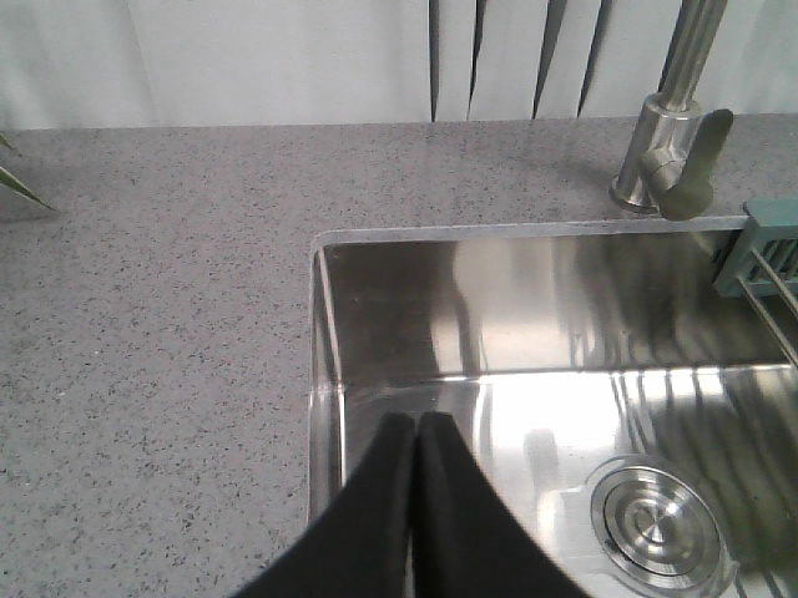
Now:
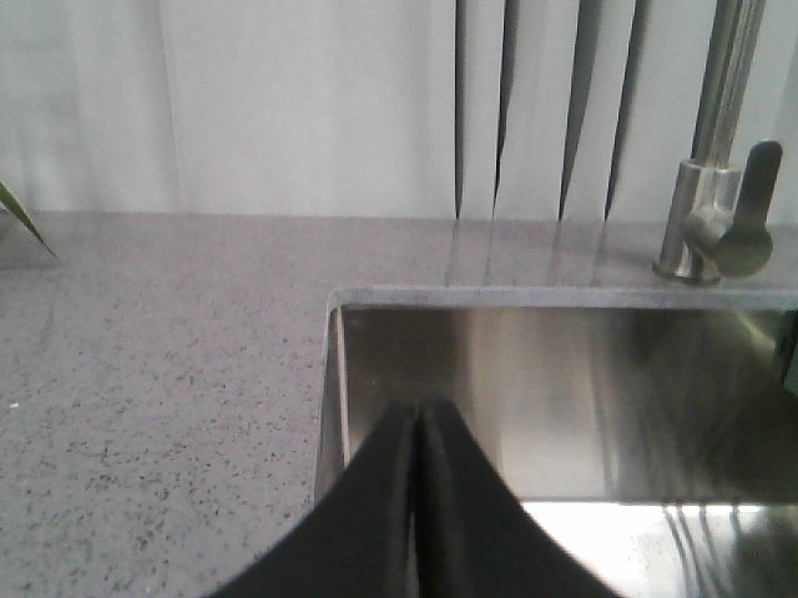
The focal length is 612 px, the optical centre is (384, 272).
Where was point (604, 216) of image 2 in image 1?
[577, 112]
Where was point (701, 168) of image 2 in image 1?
[661, 114]
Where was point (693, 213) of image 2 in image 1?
[650, 152]
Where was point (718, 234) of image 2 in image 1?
[668, 184]
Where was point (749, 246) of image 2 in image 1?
[693, 195]
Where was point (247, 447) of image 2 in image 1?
[254, 430]
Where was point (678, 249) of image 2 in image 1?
[633, 180]
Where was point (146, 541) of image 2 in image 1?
[190, 523]
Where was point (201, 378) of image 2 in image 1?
[209, 355]
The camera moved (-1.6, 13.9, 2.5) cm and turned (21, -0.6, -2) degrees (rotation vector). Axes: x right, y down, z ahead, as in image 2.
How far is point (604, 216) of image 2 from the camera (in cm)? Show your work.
Match in image 1: (577, 112)
Lens distortion: small
Corrected for the turn = (577, 112) rotated by (-21, 0.6, 2) degrees = (581, 347)
Shift in y = 347 − 216 = 131 px
Pixels from centre = 347 − 272 = 75 px
Depth = (focal length × move down − pixels from centre × move ahead) / shift = (612 × 13.9 − 75 × 2.5) / 131 = (8506.8 − 187.5) / 131 = 8319.3 / 131 = 63.5 cm
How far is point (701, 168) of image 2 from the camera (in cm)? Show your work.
Match in image 1: (661, 114)
Lens distortion: small
Corrected for the turn = (661, 114) rotated by (-21, 0.6, 2) degrees = (664, 351)
Shift in y = 351 − 168 = 183 px
Pixels from centre = 351 − 272 = 79 px
Depth = (focal length × move down − pixels from centre × move ahead) / shift = (612 × 13.9 − 79 × 2.5) / 183 = (8506.8 − 197.5) / 183 = 8309.3 / 183 = 45.4 cm
